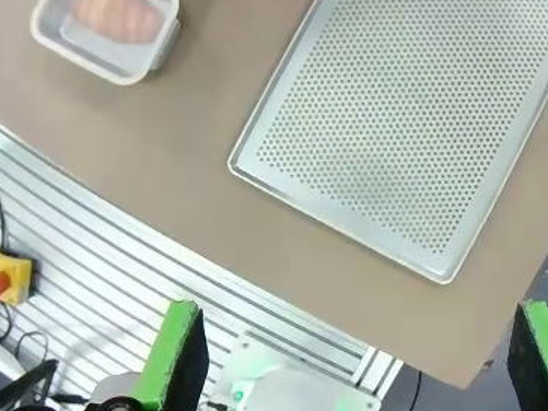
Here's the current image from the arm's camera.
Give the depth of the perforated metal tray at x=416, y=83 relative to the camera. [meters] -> 0.623 m.
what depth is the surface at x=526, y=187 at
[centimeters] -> 61.2 cm.
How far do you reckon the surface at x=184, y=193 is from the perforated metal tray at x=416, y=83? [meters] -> 0.315 m.
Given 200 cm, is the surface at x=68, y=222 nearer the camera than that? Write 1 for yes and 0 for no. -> 1
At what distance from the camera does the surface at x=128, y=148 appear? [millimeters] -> 690 mm.
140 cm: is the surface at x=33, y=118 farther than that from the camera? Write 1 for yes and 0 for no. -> 0
